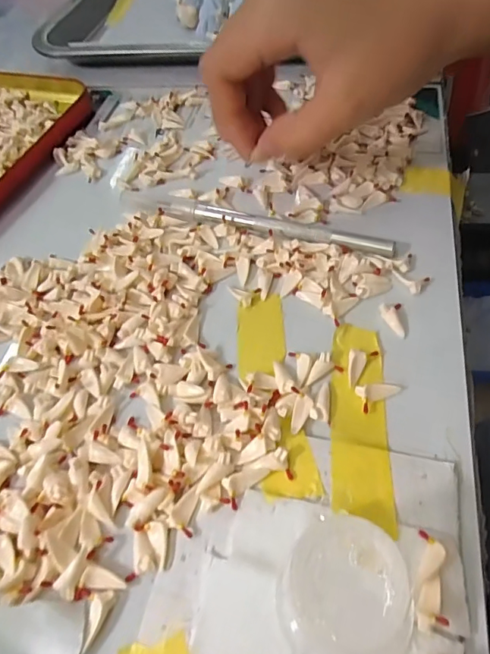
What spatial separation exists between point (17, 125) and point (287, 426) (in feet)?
0.908

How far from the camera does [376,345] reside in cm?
19.0

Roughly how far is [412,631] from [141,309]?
0.154 m

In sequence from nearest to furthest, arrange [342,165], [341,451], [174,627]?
[174,627] < [341,451] < [342,165]

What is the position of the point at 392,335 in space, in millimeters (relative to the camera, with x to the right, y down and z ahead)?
(62, 3, 193)

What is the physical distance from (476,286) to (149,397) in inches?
40.35

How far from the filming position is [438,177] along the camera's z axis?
0.241 meters

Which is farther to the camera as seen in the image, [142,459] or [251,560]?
[142,459]

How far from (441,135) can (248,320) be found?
16.4 centimetres

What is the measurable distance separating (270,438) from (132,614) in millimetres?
66

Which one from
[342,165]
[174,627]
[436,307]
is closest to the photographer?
[174,627]

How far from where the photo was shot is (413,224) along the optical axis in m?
0.228

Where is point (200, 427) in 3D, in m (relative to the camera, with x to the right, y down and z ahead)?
(-0.016, 0.036, 0.176)

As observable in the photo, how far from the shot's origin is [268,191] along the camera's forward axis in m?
0.252

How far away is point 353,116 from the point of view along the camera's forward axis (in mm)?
186

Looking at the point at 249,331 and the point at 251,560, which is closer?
the point at 251,560

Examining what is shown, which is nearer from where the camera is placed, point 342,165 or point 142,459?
point 142,459

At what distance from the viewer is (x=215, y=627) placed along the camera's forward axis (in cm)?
14.4

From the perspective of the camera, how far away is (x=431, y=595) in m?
0.136

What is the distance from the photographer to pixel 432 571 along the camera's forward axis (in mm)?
139

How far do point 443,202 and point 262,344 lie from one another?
0.121 metres

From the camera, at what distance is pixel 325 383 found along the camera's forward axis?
18.4 cm

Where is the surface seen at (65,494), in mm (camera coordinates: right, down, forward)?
(-61, 57, 169)
